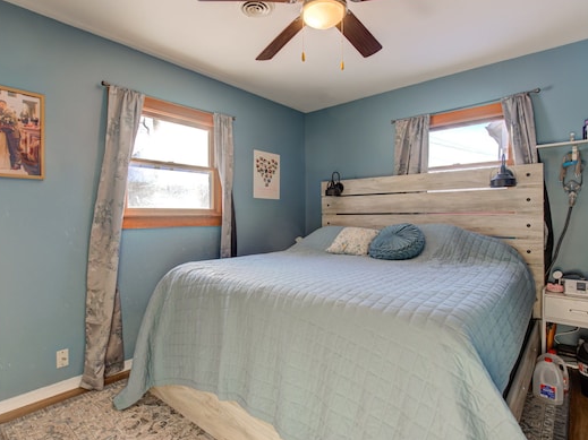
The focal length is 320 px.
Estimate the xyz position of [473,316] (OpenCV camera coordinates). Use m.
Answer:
(0.65, 0.35, 1.18)

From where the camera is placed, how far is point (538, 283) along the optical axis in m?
2.45

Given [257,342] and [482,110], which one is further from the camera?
[482,110]

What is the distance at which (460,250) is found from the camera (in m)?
2.49

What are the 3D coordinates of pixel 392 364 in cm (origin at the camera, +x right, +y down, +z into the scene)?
(33, 48, 109)

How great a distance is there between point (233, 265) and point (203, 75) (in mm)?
1910

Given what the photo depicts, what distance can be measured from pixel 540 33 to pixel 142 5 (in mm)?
2797

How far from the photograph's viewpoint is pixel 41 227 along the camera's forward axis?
2074 mm

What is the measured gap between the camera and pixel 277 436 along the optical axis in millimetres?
1396

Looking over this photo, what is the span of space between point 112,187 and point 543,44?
11.4ft

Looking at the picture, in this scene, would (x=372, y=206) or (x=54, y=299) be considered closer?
(x=54, y=299)

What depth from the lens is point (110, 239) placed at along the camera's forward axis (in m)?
2.31

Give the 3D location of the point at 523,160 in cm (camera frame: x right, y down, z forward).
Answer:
(188, -49, 264)

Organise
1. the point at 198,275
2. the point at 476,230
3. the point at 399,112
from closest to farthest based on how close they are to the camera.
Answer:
the point at 198,275 → the point at 476,230 → the point at 399,112

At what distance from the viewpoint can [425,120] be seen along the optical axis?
125 inches

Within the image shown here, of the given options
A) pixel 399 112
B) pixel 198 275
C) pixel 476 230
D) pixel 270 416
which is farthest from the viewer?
pixel 399 112

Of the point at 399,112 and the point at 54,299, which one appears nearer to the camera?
the point at 54,299

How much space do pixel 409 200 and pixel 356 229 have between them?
2.02 feet

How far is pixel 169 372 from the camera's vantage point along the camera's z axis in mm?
1888

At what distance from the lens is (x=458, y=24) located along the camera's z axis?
7.34ft

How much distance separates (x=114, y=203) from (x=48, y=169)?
445 mm

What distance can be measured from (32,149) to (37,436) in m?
1.66

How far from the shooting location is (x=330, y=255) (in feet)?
9.47
